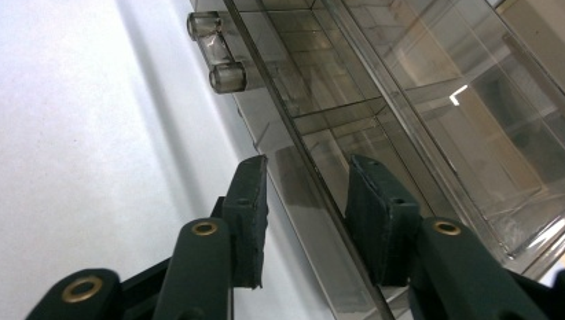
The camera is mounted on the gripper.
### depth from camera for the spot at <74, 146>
6.3in.

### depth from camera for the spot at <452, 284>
2.1in.

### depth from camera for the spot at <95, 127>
6.6in.

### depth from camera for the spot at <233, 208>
2.8in.

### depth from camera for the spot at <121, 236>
5.9in.

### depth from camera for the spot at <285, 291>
6.5in.

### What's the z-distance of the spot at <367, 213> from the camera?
3.1in.

